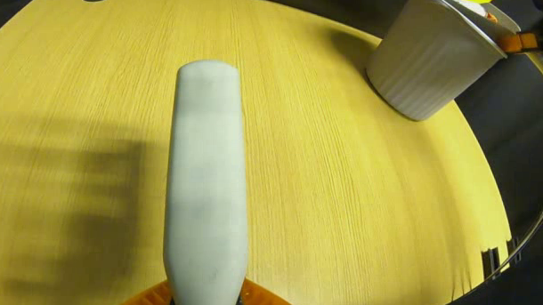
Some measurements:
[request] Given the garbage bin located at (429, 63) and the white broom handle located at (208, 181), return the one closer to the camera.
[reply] white broom handle
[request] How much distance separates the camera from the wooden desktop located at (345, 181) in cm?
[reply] 36.2
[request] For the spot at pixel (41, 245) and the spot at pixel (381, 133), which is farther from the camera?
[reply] spot at pixel (381, 133)
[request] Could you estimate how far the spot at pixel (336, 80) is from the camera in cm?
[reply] 49.0
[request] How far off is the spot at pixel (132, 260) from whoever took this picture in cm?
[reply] 20.9
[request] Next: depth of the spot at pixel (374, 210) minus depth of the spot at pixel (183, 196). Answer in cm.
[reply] 24.5
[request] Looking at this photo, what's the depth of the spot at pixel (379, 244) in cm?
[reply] 33.0
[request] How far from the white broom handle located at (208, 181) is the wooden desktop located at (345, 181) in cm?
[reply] 27.6
